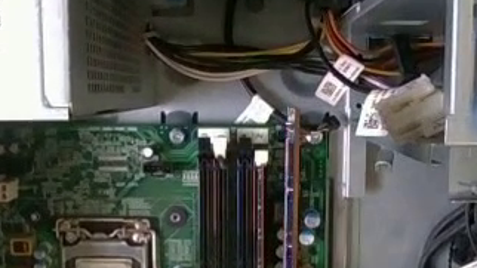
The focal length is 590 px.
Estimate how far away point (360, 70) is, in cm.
27.7
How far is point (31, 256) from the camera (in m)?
0.315
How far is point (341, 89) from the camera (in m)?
0.283
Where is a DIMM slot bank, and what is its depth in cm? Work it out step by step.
Location: (246, 224)
Opposite edges: (202, 238), (264, 238)
Size in the image = 264 − 202 = 62 px
Actual size ≈ 3.3 cm
Distance = focal length × actual size ÷ size in the image = 590 × 3.3 ÷ 62 = 31.4 cm
